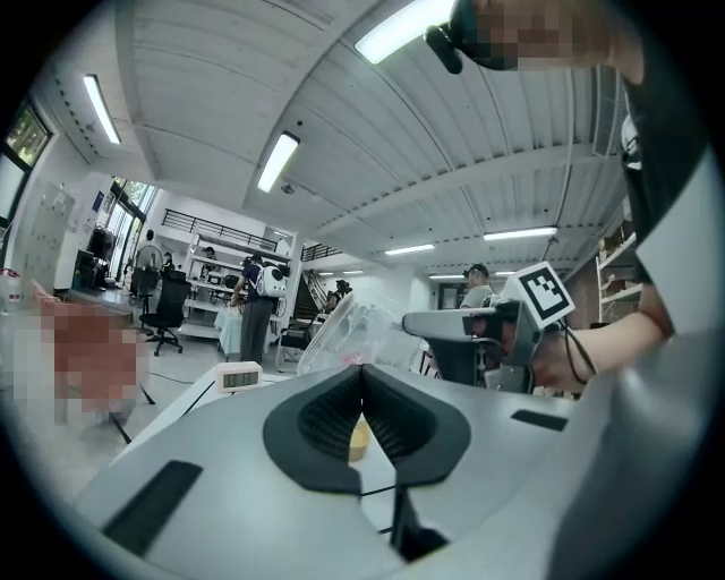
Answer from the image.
In this image, which is closer: the spot at pixel [492, 225] or the spot at pixel [237, 186]?
=> spot at pixel [237, 186]
Using depth, how far is the spot at pixel [492, 225] from the spot at pixel [331, 147]? Use cm.
=> 299
Which is the closer of the two, the spot at pixel [255, 194] or the spot at pixel [400, 185]?
=> spot at pixel [400, 185]
